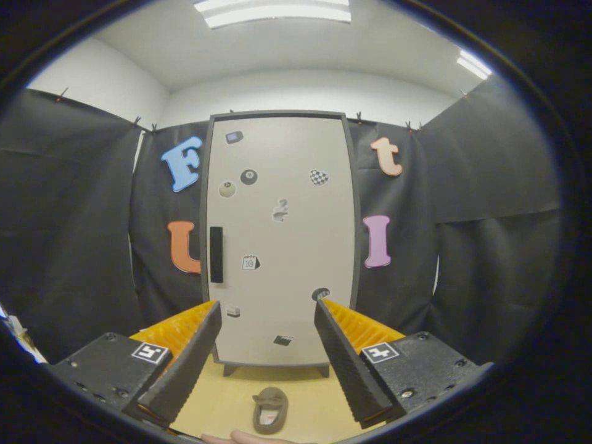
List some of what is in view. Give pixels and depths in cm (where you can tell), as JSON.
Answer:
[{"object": "light wooden floor", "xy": [308, 394]}, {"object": "shoe cabinet", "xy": [280, 240], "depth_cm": 46.0}, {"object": "black handle", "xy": [216, 254], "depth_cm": 42.8}, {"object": "single brown slipper-like shoe", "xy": [270, 409]}]

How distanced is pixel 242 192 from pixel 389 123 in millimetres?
1312

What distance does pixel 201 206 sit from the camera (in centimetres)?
44.7

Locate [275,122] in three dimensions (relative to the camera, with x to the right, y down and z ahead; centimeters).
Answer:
(-4.5, -31.6, 49.4)

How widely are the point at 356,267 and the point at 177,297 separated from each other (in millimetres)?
879

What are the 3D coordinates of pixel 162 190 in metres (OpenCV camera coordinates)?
(-0.740, -0.217, 0.945)

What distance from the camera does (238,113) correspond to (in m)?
0.494

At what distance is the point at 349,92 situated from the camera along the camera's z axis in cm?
144.2

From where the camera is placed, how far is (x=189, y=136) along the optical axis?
102.5 centimetres

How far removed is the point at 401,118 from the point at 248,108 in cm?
130.8

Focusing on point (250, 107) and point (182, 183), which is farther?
point (250, 107)

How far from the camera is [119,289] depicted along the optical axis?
0.693 m

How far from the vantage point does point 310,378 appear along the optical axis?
0.482 m

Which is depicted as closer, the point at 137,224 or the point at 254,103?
the point at 137,224

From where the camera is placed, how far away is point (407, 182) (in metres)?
1.076

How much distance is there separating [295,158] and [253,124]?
6.54 inches

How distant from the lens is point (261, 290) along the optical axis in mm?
450

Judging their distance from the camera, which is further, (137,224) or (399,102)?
(399,102)
